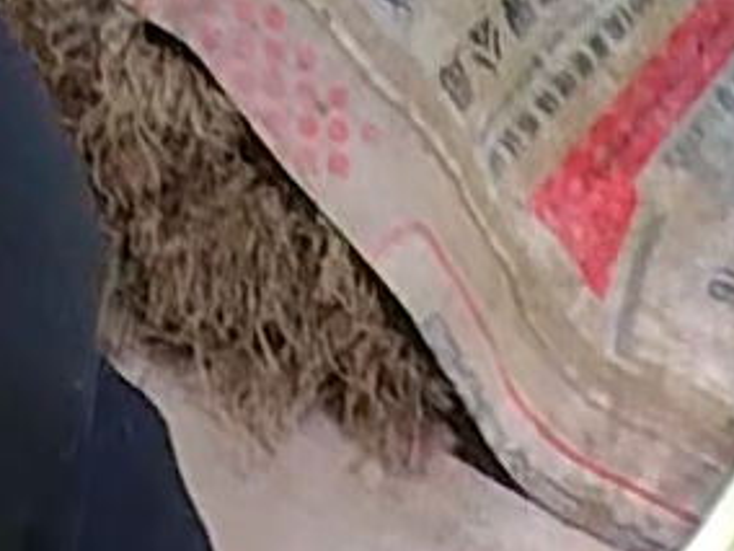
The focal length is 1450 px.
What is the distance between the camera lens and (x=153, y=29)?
69.1 centimetres

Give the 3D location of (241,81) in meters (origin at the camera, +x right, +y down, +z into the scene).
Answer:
(-0.058, -0.091, 0.688)

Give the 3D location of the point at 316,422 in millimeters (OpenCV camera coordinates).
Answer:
(-27, 79, 795)

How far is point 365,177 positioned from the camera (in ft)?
2.356

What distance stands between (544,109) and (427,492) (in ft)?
0.745

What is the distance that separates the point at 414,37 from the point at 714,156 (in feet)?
0.806

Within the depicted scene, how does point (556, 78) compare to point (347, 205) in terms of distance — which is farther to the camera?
point (556, 78)

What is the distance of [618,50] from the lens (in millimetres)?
863

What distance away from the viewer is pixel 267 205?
0.718 m

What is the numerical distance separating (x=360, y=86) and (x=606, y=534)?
266 millimetres

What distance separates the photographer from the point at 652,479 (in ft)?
2.562

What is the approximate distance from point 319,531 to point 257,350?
0.330 feet

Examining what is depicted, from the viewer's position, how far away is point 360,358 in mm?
749

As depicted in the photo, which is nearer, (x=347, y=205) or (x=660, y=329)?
(x=347, y=205)

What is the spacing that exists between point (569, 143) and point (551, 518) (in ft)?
0.709

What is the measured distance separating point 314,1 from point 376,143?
7.6 cm

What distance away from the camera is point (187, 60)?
2.237 ft

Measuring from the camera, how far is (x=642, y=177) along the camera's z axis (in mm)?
873

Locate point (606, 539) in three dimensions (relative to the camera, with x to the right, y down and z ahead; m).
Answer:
(0.125, 0.138, 0.757)

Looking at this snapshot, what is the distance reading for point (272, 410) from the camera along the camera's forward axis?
0.799 metres
